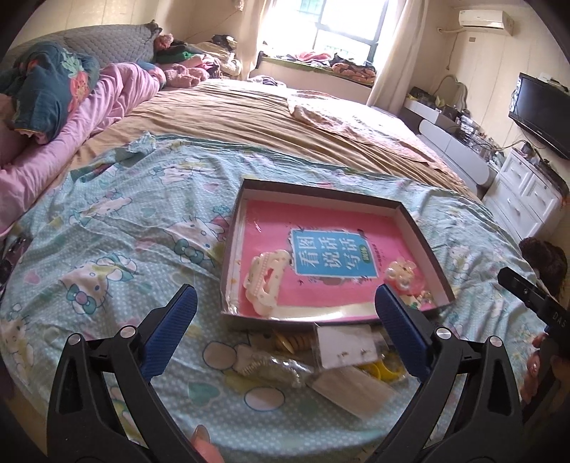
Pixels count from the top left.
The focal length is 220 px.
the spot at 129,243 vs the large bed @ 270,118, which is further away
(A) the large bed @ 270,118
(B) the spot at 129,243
(A) the large bed @ 270,118
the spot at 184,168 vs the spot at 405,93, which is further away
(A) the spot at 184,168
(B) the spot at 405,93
(B) the spot at 405,93
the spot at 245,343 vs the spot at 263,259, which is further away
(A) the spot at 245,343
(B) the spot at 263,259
(B) the spot at 263,259
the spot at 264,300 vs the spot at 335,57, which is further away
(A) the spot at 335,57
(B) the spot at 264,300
(A) the spot at 335,57
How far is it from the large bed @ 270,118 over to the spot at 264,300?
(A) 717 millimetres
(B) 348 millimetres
(A) 717 millimetres
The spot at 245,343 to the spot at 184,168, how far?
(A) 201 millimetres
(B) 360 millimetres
(B) 360 millimetres
